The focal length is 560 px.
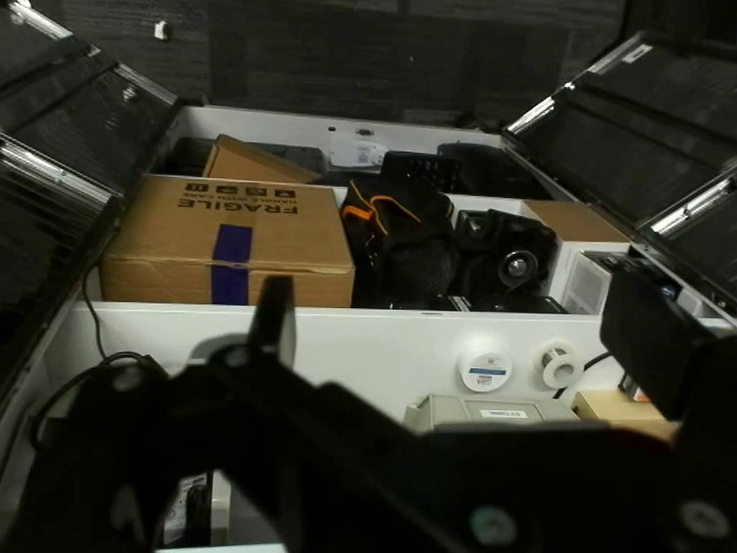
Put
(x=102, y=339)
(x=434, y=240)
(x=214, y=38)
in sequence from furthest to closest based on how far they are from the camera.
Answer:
1. (x=214, y=38)
2. (x=434, y=240)
3. (x=102, y=339)

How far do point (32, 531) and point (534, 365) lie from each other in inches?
28.58

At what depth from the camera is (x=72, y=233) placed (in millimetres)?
667

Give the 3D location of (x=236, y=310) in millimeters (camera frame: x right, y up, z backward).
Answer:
(-156, -41, -666)

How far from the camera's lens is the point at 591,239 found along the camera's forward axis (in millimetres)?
943

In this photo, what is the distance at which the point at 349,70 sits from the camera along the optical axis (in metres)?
1.57

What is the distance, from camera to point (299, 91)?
1574 millimetres

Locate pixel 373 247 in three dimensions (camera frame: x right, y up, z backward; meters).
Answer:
(0.008, 0.044, -0.866)

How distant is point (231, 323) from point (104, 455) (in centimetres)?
58.7

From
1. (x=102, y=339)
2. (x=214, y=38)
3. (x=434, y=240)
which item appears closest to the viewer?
(x=102, y=339)

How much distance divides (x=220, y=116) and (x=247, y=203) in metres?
0.51

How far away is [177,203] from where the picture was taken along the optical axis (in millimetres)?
878

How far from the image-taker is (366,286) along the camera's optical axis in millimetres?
834

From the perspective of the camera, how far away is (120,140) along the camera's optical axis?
3.011 feet

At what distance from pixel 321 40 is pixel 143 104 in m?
0.61

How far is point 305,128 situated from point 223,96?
0.34 metres

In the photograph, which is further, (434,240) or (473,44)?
(473,44)

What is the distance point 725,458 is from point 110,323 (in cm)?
66.2

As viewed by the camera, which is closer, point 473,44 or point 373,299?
point 373,299

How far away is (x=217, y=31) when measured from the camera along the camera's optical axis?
1.48 meters

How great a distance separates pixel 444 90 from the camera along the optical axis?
1627mm

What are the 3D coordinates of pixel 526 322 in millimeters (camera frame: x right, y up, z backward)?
(200, -59, -715)

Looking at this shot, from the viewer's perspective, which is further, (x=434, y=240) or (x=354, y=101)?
(x=354, y=101)
